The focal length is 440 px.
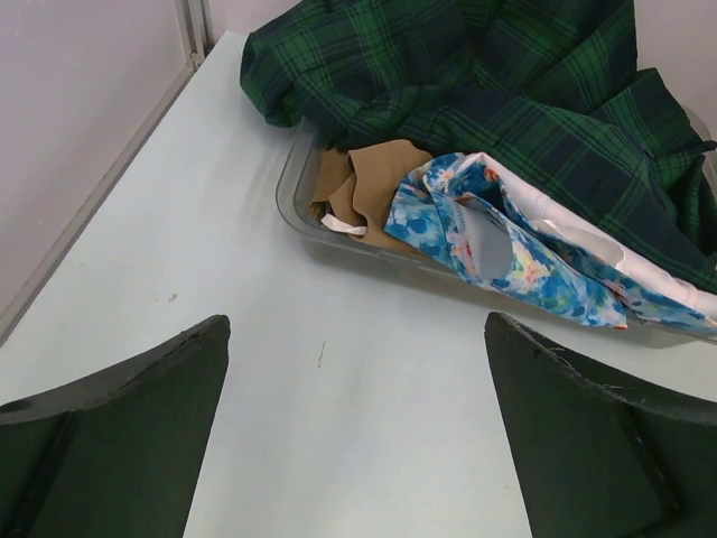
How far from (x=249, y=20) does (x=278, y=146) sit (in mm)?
204

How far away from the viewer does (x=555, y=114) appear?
0.365 metres

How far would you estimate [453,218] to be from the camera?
0.308m

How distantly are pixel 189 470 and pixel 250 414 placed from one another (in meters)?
0.242

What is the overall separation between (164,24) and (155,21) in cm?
1.9

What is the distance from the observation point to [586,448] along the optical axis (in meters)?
0.084

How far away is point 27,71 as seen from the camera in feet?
1.163

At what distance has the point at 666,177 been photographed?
449 mm

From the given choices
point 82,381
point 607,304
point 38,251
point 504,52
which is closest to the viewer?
point 82,381

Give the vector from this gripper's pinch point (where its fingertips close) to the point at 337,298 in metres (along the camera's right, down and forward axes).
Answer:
(-0.021, 0.006, 0.256)

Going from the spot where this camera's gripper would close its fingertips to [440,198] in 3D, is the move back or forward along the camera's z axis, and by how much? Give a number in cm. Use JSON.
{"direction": "forward", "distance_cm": 17.1}

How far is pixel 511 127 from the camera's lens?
1.209 ft

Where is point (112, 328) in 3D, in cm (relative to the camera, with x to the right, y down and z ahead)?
(-20.8, 4.7, 36.2)

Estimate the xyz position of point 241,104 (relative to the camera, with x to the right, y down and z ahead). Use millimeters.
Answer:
(-142, -196, 510)

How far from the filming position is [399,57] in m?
0.424

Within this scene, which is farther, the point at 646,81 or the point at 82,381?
the point at 646,81

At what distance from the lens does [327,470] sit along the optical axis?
334 mm

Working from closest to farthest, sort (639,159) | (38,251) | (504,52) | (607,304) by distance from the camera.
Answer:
1. (607,304)
2. (639,159)
3. (38,251)
4. (504,52)

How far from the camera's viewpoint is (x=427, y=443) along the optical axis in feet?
1.163

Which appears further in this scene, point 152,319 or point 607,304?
point 152,319

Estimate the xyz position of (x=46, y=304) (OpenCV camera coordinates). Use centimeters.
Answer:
(-26.6, 2.7, 36.5)

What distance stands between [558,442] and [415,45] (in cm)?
41.2

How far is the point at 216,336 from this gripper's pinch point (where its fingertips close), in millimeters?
46

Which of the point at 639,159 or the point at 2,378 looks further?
the point at 639,159

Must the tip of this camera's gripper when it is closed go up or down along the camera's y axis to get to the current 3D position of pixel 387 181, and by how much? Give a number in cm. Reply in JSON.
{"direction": "up", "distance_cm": 9.4}

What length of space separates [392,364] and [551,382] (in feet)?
0.948

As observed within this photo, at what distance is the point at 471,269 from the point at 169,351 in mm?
212
